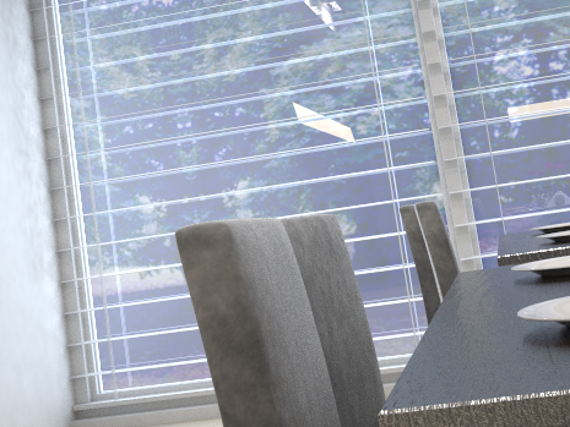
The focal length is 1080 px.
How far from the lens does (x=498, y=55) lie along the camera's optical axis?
4.66 meters

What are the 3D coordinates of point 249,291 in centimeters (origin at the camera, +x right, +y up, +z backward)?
(-3, -6, -81)

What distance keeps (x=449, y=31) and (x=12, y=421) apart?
2.42 meters

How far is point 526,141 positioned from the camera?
15.2 ft

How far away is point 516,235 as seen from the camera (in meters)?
3.07

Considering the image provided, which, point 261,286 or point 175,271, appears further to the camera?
point 175,271

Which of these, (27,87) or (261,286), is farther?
(27,87)

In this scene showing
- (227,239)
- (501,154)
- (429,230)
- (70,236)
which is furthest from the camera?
(70,236)

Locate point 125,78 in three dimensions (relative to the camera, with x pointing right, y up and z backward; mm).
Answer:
(-740, 624, -4993)

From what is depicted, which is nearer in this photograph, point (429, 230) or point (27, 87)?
point (429, 230)

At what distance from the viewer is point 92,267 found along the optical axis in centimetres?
503

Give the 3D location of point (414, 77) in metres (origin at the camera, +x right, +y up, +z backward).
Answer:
(0.57, 0.60, -4.73)

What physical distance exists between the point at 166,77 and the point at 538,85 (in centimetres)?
167

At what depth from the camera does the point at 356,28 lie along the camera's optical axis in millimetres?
4778

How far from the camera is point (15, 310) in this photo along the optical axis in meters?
4.49

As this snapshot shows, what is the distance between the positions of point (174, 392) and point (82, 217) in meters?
0.89

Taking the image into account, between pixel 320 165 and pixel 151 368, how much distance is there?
119 cm

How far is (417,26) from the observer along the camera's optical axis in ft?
15.4

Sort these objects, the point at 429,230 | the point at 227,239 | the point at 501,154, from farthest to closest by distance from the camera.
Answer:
the point at 501,154 > the point at 429,230 > the point at 227,239

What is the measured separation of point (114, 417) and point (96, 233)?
32.3 inches

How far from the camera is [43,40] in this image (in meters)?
4.99

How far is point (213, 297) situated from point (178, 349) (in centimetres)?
422

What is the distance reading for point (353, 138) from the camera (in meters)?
4.79
